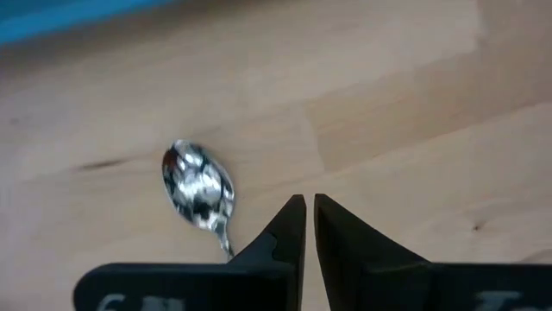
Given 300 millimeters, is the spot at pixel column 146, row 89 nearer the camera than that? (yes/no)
yes
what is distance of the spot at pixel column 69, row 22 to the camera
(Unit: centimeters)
13.8 centimeters
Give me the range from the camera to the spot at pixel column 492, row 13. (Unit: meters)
0.183 meters
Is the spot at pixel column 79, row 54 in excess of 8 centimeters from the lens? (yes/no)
yes
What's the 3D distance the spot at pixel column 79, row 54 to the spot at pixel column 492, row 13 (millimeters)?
259 millimeters
